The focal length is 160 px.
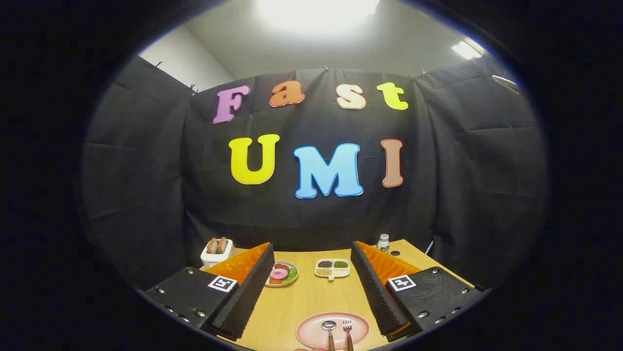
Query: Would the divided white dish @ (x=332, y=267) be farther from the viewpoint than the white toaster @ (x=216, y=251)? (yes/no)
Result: yes
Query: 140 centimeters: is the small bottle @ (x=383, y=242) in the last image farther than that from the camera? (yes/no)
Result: no
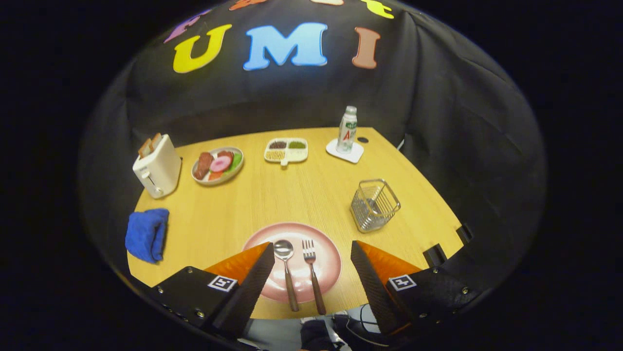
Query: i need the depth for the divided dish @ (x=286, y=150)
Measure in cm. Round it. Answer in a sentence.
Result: The z-distance from the camera to the divided dish @ (x=286, y=150) is 55 centimeters.
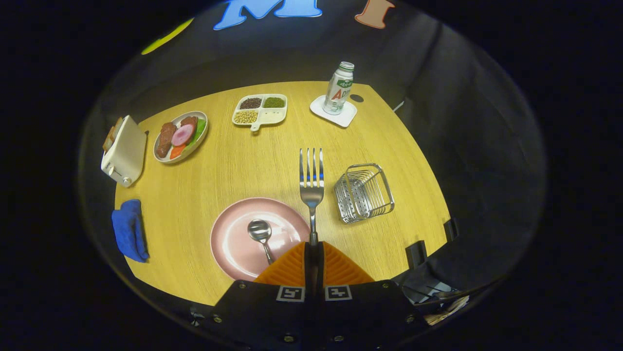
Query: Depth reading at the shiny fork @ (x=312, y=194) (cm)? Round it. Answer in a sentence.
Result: The depth of the shiny fork @ (x=312, y=194) is 15 centimeters.
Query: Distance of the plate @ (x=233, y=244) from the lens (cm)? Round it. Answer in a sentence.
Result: Along the camera's viewing axis, the plate @ (x=233, y=244) is 25 centimeters out.
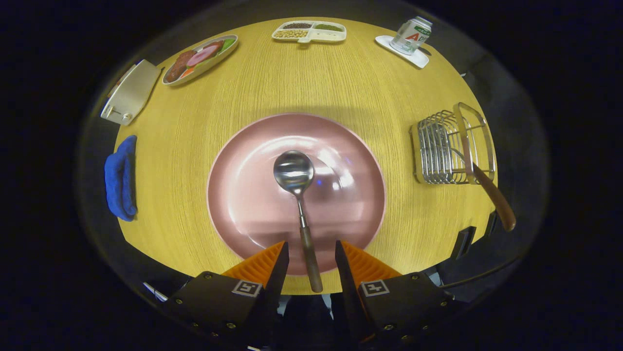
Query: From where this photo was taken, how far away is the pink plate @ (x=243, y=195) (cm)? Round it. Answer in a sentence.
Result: From the lens, the pink plate @ (x=243, y=195) is about 17 centimeters away.
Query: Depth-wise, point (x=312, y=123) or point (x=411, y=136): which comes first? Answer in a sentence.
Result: Out of point (x=312, y=123) and point (x=411, y=136), closest to the camera is point (x=312, y=123).
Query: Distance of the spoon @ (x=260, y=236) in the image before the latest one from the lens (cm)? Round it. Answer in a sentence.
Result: The camera is separated from the spoon @ (x=260, y=236) in the image before the latest one by 27 centimeters.
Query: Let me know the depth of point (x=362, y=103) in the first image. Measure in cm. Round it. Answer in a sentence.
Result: The camera's distance to point (x=362, y=103) in the first image comes out to 78 centimeters.
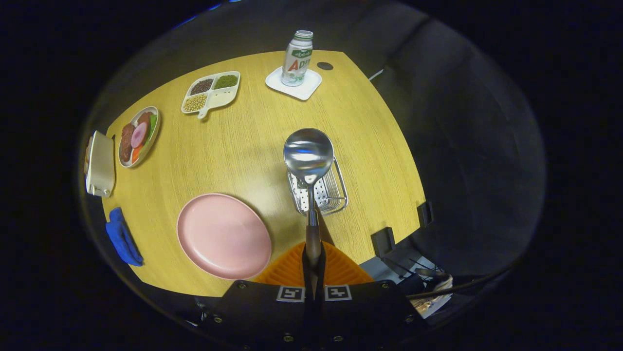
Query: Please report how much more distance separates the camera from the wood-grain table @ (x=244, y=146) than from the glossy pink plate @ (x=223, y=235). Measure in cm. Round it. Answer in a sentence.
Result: Subtracting the depth of the glossy pink plate @ (x=223, y=235) from that of the wood-grain table @ (x=244, y=146) gives 5 centimeters.
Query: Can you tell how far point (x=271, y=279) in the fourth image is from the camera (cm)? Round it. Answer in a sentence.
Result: From the lens, point (x=271, y=279) in the fourth image is about 8 centimeters away.
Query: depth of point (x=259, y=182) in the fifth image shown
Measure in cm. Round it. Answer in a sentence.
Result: The camera is separated from point (x=259, y=182) in the fifth image shown by 30 centimeters.
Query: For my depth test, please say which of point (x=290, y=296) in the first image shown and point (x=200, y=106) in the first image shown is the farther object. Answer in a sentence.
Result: Checking point (x=290, y=296) in the first image shown against point (x=200, y=106) in the first image shown, the farther from the camera turns out to be point (x=200, y=106) in the first image shown.
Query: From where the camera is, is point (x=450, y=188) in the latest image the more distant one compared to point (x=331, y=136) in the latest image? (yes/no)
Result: yes
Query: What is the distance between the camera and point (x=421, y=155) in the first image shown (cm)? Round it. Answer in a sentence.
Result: Point (x=421, y=155) in the first image shown lies at roughly 80 centimeters from the camera.
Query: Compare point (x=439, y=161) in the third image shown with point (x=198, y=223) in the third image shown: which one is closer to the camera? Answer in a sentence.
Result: Of point (x=439, y=161) in the third image shown and point (x=198, y=223) in the third image shown, the lower depth value goes to point (x=198, y=223) in the third image shown.
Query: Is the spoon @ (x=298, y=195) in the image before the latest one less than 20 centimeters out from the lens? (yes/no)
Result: yes
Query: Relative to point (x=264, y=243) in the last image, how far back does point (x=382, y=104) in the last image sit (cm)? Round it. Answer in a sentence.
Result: The extra depth of point (x=382, y=104) in the last image over point (x=264, y=243) in the last image is 15 centimeters.
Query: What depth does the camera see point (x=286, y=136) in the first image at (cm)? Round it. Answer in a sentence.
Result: Point (x=286, y=136) in the first image has a depth from the camera of 79 centimeters.
